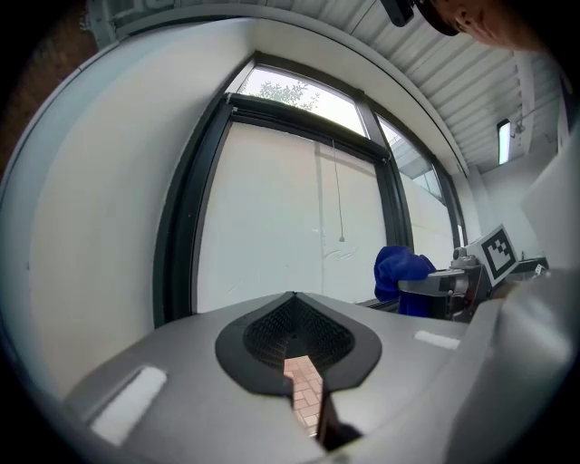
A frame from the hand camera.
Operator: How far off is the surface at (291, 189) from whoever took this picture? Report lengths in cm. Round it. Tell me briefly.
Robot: Seen from the camera, the surface at (291, 189) lies at a depth of 49 cm.
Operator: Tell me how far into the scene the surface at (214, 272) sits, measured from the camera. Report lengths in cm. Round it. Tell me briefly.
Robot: Looking through the camera, the surface at (214, 272) is about 36 cm away.
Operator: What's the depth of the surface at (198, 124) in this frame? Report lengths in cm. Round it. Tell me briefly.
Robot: From the lens, the surface at (198, 124) is about 32 cm away.
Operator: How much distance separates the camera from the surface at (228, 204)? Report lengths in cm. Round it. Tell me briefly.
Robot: From the viewpoint of this photo, the surface at (228, 204) is 41 cm away.
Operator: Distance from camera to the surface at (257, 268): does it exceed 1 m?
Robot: no
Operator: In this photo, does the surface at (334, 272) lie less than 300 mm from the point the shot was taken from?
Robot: no
